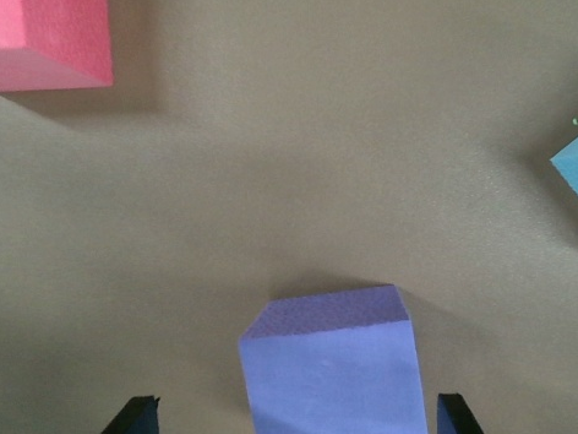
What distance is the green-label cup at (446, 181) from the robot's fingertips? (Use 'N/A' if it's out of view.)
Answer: N/A
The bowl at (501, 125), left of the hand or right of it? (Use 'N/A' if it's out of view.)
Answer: N/A
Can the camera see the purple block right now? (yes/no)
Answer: yes
